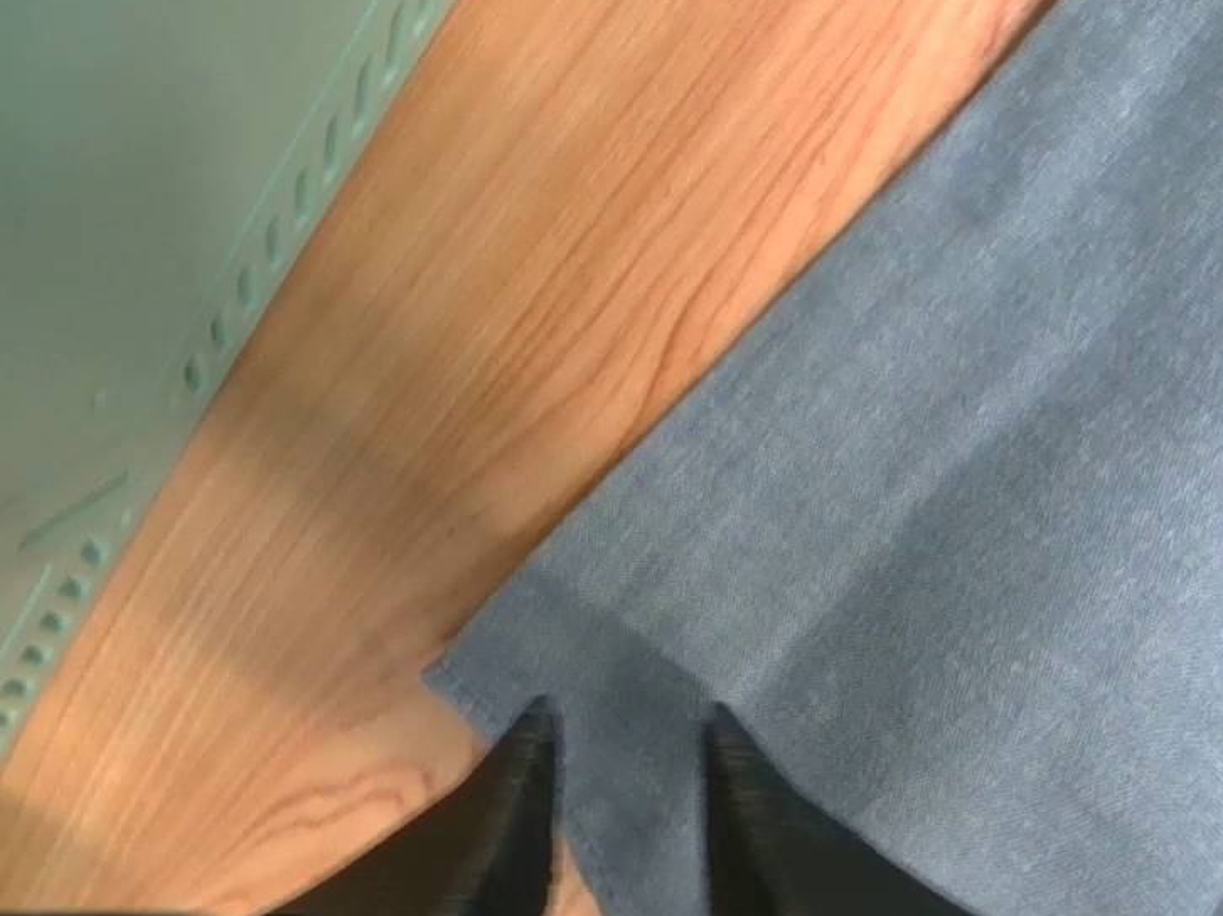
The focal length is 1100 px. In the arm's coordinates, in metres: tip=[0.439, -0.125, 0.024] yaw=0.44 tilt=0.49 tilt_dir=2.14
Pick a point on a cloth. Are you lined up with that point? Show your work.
Cloth: pixel (1148, 529)
Spot straight below the gripper: (636, 695)
Error right in the picture ≈ 0.066 m
Error up in the picture ≈ 0.028 m
Picture right, in the arm's axes = (cos(yaw), sin(yaw)) = (cos(0.44), sin(0.44)) = (0.905, 0.426)
Picture up, in the arm's axes = (-sin(yaw), cos(yaw)) = (-0.426, 0.905)
Move = error right · picture right + error up · picture up = 0.066 · (0.905, 0.426) + 0.028 · (-0.426, 0.905) = (0.048, 0.053) m
Goal = tip + move = (0.439, -0.125) + (0.048, 0.053) = (0.487, -0.072) m
Length of the move = √(0.048² + 0.053²) = 0.072 m
Lined up (within 0.02 m)? 0.072 ≥ 0.02, so no
